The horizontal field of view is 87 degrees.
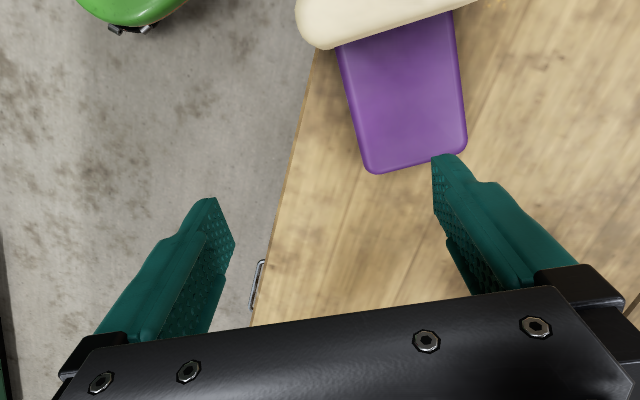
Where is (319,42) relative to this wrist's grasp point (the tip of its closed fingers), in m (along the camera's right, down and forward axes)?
(-0.003, -0.101, 0.059)

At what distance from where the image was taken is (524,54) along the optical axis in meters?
0.343

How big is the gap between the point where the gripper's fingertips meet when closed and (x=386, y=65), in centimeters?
21.4

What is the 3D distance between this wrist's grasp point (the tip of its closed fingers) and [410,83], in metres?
0.218

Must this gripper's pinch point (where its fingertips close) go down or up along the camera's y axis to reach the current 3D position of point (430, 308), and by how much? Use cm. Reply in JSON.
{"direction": "down", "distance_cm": 1.9}

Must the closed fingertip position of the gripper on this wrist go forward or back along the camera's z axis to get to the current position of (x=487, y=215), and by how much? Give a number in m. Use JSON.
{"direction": "back", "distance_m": 0.054}

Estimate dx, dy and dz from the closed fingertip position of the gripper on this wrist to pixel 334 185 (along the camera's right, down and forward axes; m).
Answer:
(0.015, -0.019, 0.253)

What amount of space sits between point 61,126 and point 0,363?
4.354 feet

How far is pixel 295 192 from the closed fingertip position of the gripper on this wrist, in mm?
261

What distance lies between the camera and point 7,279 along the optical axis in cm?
161.8

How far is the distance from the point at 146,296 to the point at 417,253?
0.387m

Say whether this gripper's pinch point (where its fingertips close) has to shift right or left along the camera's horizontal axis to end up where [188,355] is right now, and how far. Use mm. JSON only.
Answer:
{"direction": "left", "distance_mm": 28}

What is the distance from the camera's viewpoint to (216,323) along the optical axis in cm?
167.8

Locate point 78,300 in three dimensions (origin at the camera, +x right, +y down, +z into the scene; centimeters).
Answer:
(-118.7, 49.4, 165.3)

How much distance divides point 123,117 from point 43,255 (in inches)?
32.36

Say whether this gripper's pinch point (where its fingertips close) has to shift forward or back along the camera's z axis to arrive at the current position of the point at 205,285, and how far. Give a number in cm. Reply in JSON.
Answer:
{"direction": "back", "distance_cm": 2.6}

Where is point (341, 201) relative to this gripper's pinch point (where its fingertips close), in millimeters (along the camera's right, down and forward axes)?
(24, 0, 261)

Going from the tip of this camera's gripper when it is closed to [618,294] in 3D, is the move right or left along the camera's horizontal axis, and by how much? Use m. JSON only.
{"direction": "right", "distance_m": 0.057}

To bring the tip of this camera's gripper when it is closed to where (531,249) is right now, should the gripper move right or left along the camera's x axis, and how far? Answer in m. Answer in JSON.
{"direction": "right", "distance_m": 0.050}

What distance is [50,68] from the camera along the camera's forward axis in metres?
1.228
